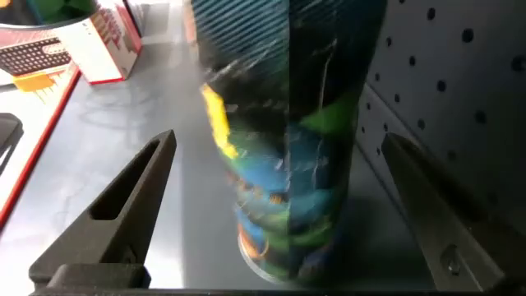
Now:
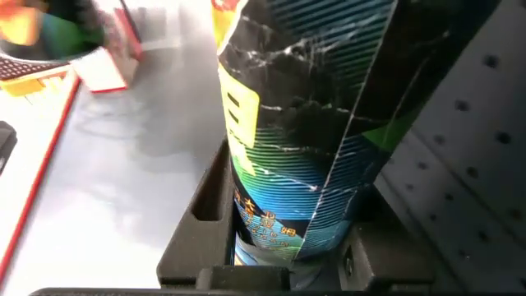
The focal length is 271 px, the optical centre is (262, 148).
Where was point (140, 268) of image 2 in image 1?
hidden
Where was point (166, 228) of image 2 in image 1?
hidden
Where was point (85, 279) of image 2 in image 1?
hidden
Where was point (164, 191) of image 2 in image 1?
hidden
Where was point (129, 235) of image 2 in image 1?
hidden
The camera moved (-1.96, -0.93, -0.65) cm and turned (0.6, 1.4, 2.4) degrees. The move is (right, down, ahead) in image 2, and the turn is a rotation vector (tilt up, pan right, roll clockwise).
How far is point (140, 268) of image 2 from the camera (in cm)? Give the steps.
Same point in image 1: hidden, so can't triangulate
Estimated depth ≈ 18.8 cm
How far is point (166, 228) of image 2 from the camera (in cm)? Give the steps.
Same point in image 1: hidden, so can't triangulate
Estimated depth ≈ 20.6 cm
